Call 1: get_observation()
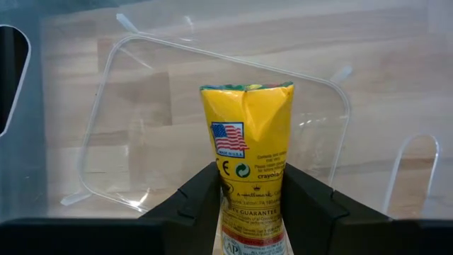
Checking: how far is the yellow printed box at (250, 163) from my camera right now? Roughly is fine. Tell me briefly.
8 centimeters.
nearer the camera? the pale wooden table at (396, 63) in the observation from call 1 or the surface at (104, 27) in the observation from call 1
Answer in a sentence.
The pale wooden table at (396, 63) in the observation from call 1 is closest.
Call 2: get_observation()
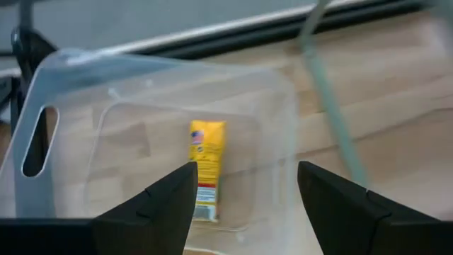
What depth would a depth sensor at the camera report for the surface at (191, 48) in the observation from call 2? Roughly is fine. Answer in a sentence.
I'd say 26 centimeters.
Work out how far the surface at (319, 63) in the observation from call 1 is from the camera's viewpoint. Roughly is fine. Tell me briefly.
Close to 16 centimeters.
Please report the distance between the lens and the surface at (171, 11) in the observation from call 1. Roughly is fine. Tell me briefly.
About 17 centimeters from the camera.
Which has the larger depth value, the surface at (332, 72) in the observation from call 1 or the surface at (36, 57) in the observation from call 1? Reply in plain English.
Looks like the surface at (36, 57) in the observation from call 1.
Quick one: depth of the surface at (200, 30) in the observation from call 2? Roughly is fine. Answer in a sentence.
It's about 27 centimeters away.
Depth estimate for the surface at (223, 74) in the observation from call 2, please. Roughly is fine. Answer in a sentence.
It's about 26 centimeters away.
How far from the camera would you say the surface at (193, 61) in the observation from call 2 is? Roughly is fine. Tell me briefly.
Looks like 27 centimeters.
